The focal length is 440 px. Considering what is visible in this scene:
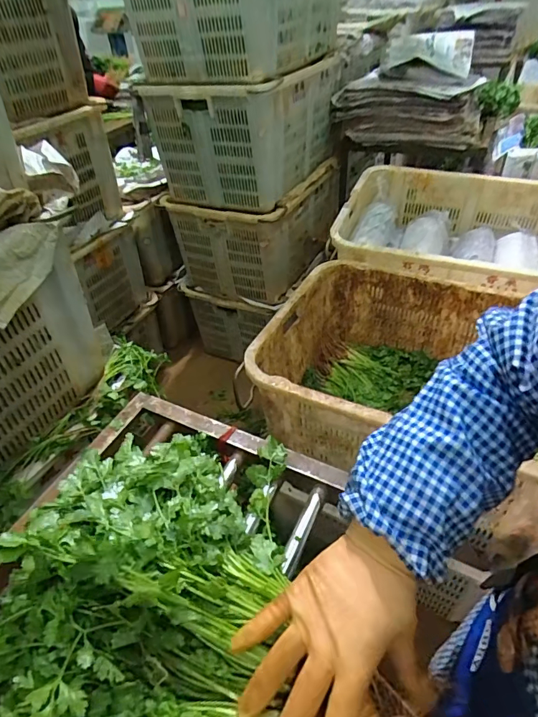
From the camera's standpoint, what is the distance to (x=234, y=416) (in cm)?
172.2

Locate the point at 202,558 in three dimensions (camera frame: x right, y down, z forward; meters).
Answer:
(-0.063, 0.189, 0.413)

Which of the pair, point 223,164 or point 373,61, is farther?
point 373,61

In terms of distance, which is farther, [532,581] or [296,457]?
[296,457]

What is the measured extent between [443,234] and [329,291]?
42.9 cm

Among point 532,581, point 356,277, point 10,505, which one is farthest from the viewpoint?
point 356,277

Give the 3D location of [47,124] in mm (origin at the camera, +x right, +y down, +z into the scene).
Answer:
(-587, -622, 1164)

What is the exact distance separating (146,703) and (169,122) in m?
1.41

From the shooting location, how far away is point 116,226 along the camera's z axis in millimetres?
1458

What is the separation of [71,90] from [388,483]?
55.96 inches

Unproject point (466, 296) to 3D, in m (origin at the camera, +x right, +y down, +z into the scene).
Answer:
(0.459, -0.144, 1.018)

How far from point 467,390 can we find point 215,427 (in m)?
0.36

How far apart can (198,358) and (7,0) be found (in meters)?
1.24

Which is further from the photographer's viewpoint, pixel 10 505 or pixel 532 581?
pixel 10 505

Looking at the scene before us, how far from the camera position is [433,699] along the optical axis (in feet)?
1.13

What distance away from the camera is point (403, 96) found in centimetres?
153.1

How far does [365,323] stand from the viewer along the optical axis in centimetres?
121.0

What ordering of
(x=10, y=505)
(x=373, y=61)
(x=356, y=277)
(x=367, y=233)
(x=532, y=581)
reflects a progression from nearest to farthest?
1. (x=532, y=581)
2. (x=10, y=505)
3. (x=356, y=277)
4. (x=367, y=233)
5. (x=373, y=61)

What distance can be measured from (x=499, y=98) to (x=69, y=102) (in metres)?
1.63

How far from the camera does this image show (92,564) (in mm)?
355

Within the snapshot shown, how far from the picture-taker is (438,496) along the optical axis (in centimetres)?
34.1

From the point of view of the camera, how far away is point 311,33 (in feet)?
4.67

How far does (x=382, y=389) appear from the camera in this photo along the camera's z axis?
3.690 feet
